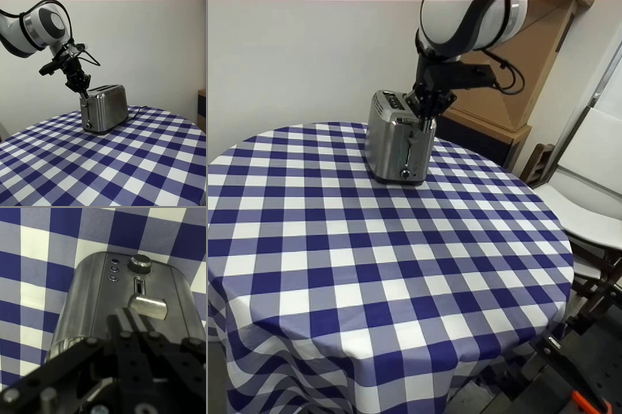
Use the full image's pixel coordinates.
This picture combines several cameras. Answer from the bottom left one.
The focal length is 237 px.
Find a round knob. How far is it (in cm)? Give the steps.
Location: (140, 264)
Opposite edges: (128, 261), (151, 266)
Apparent size = √((151 - 128)² + (266 - 261)²) = 24 px
Real size ≈ 2.5 cm
Distance from the camera = focal length · real size / apparent size = 237 · 2.5 / 24 = 24.7 cm
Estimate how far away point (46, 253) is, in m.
0.338
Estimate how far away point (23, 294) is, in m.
0.381
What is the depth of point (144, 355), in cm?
10.4
